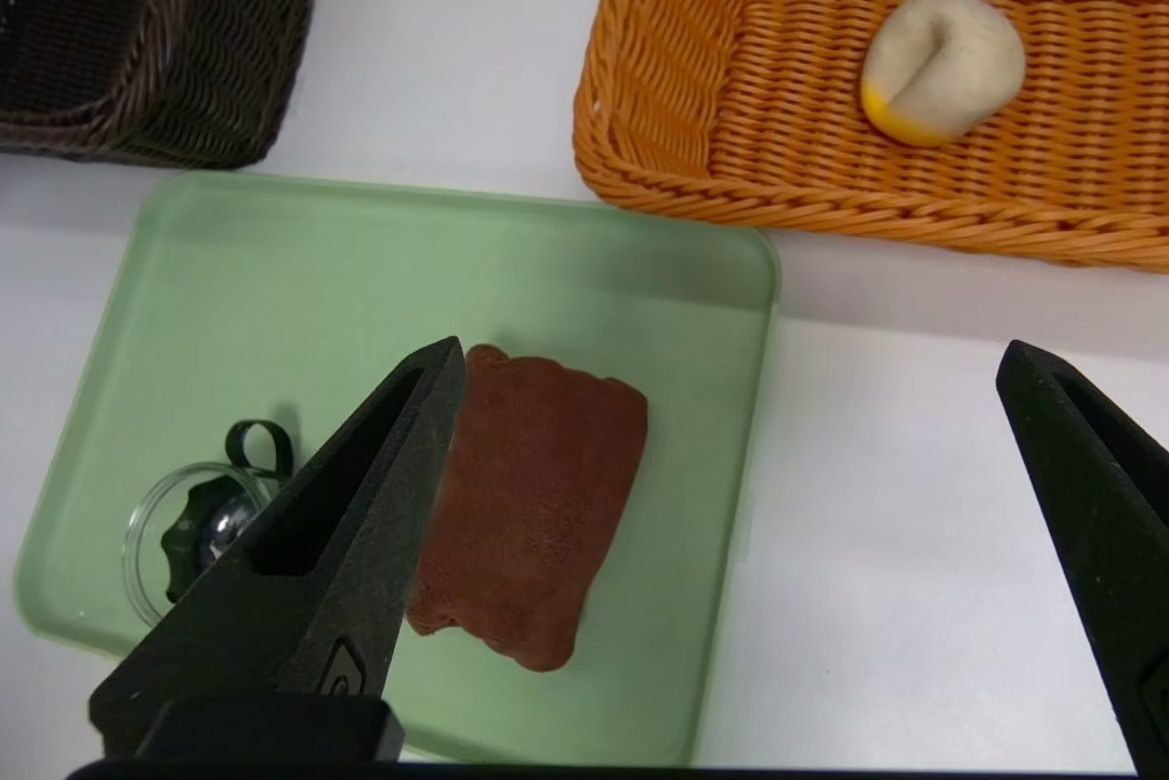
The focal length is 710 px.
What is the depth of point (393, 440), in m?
0.091
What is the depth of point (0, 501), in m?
0.404
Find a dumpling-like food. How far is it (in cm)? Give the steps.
Pixel: (942, 66)
Edges: (862, 72), (1024, 72)
Span in pixels = 1024 - 862 = 162 px
Real span ≈ 6.6 cm
Distance = focal length × real span / span in pixels = 710 × 6.6 / 162 = 28.9 cm
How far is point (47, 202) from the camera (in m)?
0.450
